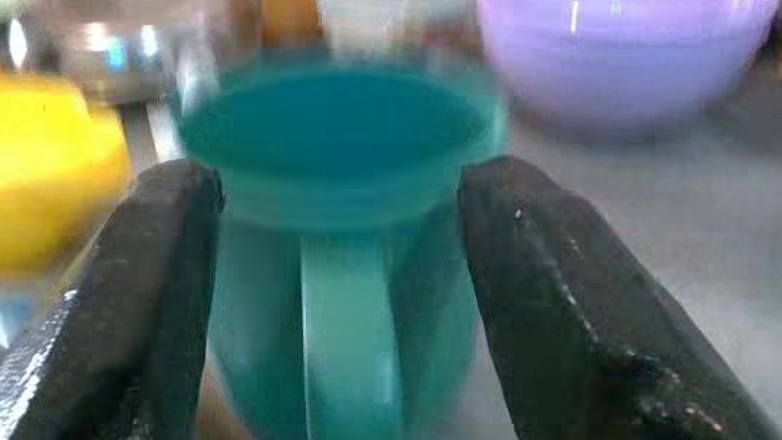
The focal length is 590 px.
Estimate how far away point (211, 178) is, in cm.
9.9
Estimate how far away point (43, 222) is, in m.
0.200
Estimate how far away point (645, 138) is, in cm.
27.4
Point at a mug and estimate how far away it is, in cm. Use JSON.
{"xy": [344, 320], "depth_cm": 9.3}
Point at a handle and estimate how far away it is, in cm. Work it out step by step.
Pixel: (350, 348)
Edge pixels: (305, 378), (398, 374)
Apparent span = sqrt((398 - 305)^2 + (378 - 374)^2) = 93 px
True span ≈ 1.4 cm
Distance = focal length * true span / apparent span = 590 * 1.4 / 93 = 8.9 cm
